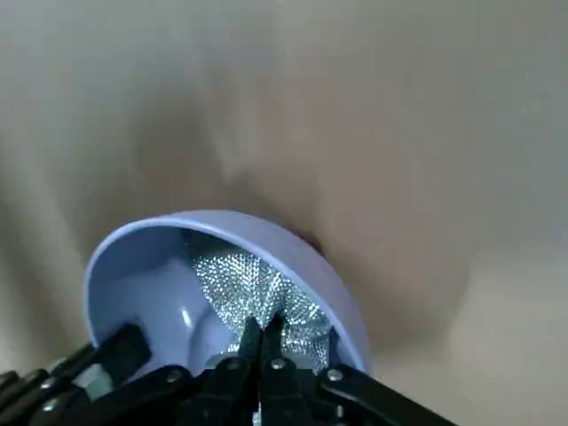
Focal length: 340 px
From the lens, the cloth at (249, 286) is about 0.170 m away.
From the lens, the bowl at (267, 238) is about 0.127 m away.
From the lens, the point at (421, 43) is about 0.127 m away.
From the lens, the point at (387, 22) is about 0.128 m away.
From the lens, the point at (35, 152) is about 0.226 m away.
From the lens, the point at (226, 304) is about 0.186 m away.
